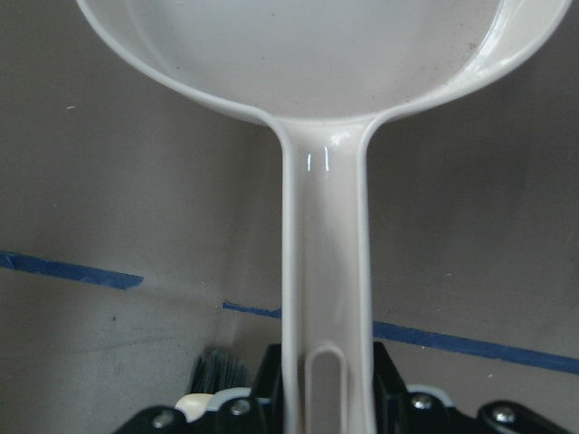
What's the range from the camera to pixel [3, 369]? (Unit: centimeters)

25.8 centimeters

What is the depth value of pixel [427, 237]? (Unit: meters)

0.260 meters

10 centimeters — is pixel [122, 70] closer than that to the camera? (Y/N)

N

